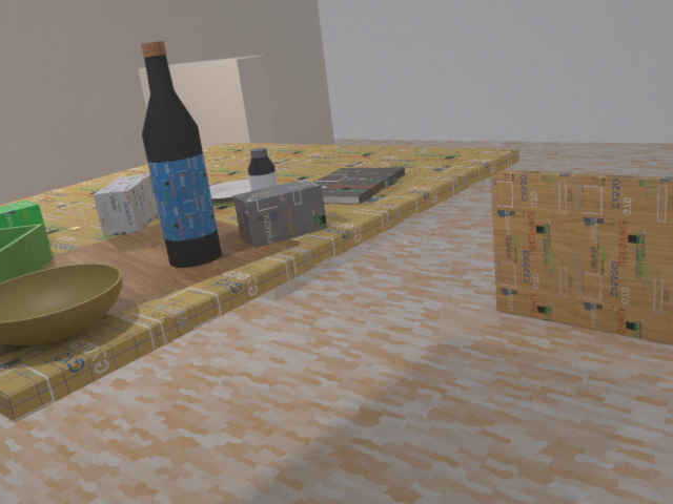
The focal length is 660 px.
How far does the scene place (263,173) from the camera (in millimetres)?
1150

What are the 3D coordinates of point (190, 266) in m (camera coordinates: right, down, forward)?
(-0.203, 0.020, 0.916)

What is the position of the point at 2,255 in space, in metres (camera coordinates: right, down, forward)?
(-0.459, 0.005, 0.899)

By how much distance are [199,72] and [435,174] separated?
1.669 meters

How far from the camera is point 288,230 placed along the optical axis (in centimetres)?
98.3

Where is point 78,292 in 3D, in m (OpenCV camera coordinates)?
(-0.323, 0.051, 0.819)

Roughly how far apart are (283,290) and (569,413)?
1.370 meters

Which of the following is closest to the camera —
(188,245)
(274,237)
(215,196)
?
(188,245)

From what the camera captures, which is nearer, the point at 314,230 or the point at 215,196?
the point at 314,230

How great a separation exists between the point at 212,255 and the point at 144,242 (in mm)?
196

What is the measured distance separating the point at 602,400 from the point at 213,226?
1370 mm

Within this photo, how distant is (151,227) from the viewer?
3.767 feet

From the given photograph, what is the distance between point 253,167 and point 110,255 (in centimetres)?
28.9

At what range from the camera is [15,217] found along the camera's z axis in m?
1.065

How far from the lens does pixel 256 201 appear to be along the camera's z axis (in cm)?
94.8

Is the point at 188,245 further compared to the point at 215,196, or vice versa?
the point at 215,196

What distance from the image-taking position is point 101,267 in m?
0.813

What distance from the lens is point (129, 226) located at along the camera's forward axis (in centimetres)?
112.1

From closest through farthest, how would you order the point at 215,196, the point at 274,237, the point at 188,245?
1. the point at 188,245
2. the point at 274,237
3. the point at 215,196

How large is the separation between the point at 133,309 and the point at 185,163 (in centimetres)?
20.9

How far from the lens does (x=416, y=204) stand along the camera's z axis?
1.124 metres

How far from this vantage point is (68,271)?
826 mm
